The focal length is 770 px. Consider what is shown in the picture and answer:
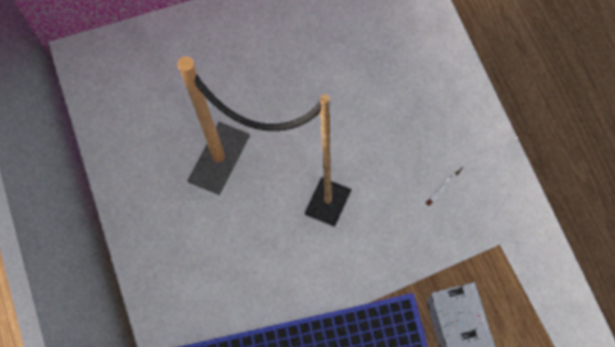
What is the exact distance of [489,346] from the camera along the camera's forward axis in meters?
1.17

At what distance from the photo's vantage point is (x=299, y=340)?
123.1 centimetres

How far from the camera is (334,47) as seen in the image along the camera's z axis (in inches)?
57.51

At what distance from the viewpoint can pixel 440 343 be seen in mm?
1214

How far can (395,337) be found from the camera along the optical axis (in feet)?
4.03

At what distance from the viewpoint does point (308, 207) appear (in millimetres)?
1322
